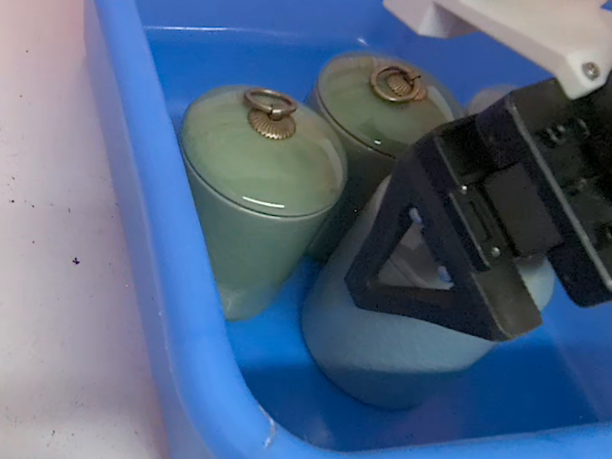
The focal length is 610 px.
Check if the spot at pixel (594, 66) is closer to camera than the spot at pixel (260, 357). Yes
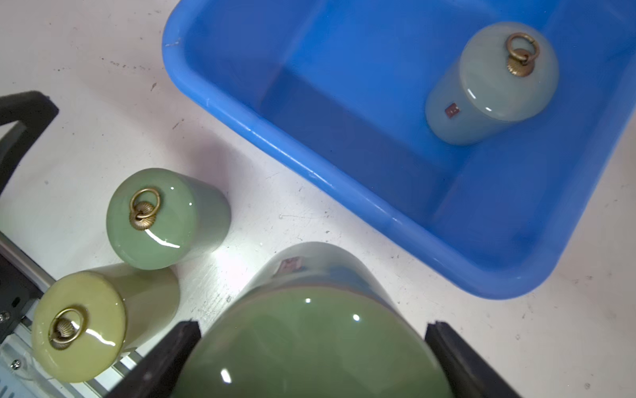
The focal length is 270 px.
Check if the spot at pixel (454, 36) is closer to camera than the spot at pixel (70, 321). No
